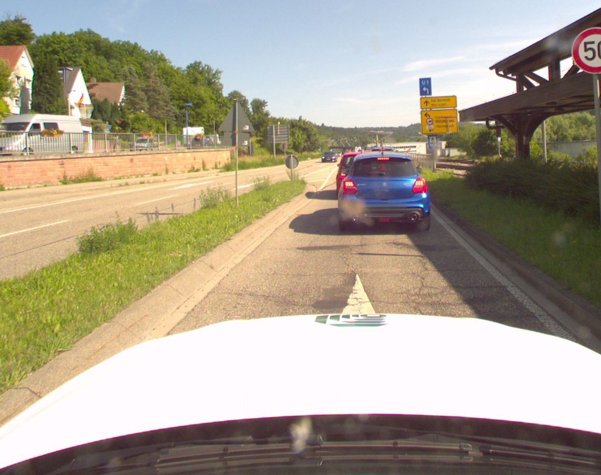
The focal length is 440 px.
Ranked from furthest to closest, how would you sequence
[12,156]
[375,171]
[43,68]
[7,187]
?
1. [43,68]
2. [12,156]
3. [7,187]
4. [375,171]

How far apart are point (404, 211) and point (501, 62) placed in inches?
357

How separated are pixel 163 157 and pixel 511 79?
21590 mm

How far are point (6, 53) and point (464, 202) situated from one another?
6575cm

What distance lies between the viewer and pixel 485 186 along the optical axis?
41.8 feet

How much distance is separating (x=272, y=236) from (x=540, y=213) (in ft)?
17.3

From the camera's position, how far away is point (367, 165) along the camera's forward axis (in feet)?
29.8

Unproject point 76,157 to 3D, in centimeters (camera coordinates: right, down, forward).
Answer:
(-1057, -388, 2178)

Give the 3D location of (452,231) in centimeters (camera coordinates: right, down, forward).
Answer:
(284, -11, 796)

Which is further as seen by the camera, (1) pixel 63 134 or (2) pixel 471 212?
(1) pixel 63 134

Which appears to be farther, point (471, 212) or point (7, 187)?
point (7, 187)

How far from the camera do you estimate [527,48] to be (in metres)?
11.5

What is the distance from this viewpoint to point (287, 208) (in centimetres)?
1126

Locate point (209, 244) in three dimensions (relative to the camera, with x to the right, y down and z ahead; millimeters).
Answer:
(-1273, 60, 6643)

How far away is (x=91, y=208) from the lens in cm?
1332

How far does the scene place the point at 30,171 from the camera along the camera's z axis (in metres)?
19.6

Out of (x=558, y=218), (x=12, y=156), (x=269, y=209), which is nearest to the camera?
(x=558, y=218)

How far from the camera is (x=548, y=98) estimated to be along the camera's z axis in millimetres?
9332

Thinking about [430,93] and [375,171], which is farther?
[430,93]

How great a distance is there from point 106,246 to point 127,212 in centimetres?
595

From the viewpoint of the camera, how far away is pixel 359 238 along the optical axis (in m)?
7.69

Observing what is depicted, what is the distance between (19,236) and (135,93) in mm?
74508

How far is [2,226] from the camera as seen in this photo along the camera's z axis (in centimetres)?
1044
